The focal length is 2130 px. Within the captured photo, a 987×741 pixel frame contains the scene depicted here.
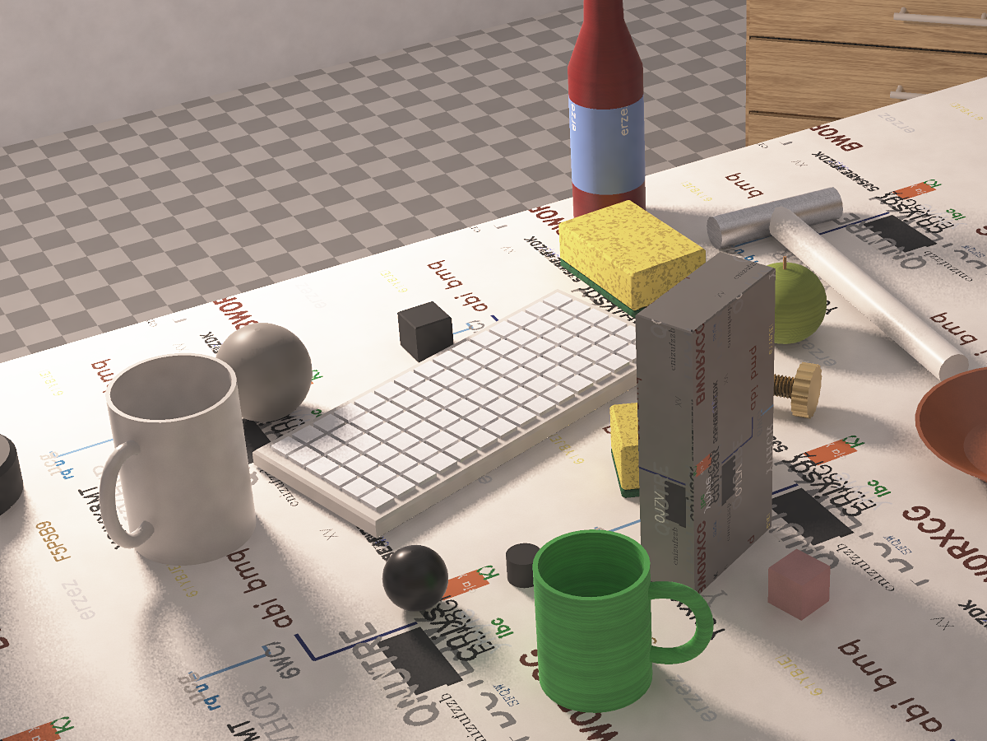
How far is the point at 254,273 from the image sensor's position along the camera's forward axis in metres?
3.376

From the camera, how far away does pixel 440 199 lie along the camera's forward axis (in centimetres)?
356.1

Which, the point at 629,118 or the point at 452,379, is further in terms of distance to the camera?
the point at 629,118

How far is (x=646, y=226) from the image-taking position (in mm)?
1666

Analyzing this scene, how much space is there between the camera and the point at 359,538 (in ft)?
4.591

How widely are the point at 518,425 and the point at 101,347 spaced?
0.358 metres

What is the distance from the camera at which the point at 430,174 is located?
364.5 centimetres

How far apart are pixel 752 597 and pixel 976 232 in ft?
1.685

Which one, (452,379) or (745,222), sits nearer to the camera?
(452,379)

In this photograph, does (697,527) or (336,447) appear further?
(336,447)

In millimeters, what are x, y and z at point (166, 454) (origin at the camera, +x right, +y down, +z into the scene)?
(-206, 53, 1338)

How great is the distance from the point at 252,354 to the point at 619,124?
38.0 centimetres

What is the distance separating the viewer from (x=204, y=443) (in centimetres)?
134.2

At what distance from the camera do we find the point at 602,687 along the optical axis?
1.229 metres

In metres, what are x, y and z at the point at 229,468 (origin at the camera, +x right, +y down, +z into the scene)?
(-0.170, 0.063, 1.365)

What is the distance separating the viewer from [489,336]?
157.8 cm

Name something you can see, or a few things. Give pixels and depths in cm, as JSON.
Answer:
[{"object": "keyboard", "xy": [458, 412], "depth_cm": 149.1}, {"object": "ball", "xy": [415, 578], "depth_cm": 130.4}]

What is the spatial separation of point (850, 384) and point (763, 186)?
1.052 feet
